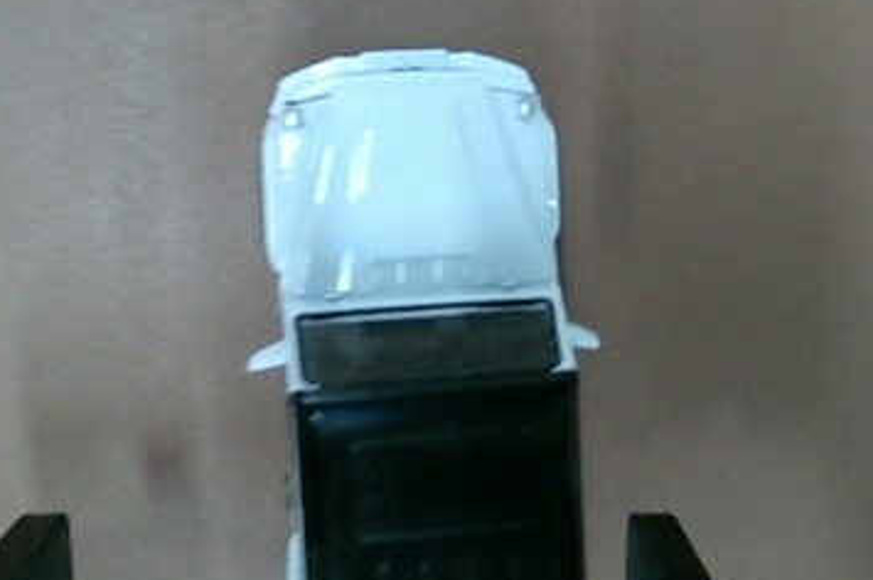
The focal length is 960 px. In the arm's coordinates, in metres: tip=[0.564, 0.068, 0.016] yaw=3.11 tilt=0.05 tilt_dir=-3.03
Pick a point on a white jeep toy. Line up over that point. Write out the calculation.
White jeep toy: at (424, 436)
Going straight down, the gripper lands at: (351, 535)
Error right in the image ≈ 0.012 m
Error up in the image ≈ 0.025 m
Image right, in the arm's axes = (cos(yaw), sin(yaw)) = (cos(3.11), sin(3.11)) = (-1.000, 0.032)
Image up, in the arm's axes = (-sin(yaw), cos(yaw)) = (-0.032, -1.000)
Move = error right × image right + error up × image up = 0.012 × (-1.000, 0.032) + 0.025 × (-0.032, -1.000) = (-0.013, -0.025) m
Goal = tip + move = (0.564, 0.068) + (-0.013, -0.025) = (0.551, 0.043) m
Length of the move = √((-0.013)² + (-0.025)²) = 0.028 m
Lined up already (within 0.02 m)? 0.028 ≥ 0.02, so no
